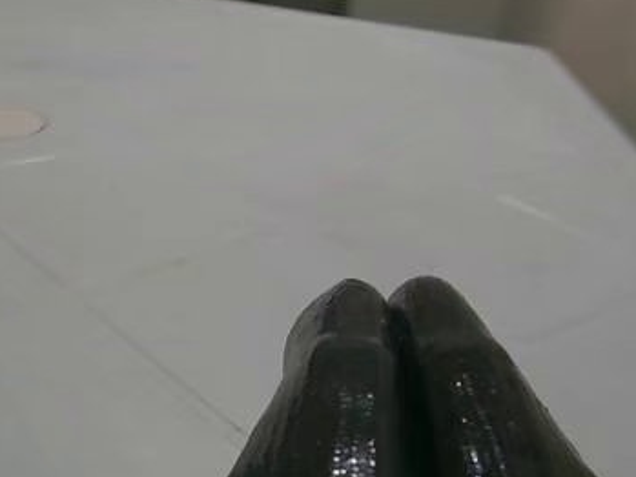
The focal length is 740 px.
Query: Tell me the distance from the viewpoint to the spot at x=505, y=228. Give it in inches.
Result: 13.3 in.
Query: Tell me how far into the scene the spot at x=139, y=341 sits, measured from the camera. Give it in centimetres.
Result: 22.3 cm.
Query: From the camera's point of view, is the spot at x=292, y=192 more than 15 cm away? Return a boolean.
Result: True
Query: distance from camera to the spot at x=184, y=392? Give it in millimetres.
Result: 206 mm.
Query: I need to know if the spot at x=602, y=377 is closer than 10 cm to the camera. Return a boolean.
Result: False
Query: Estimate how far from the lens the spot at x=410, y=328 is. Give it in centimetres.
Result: 8.1 cm.
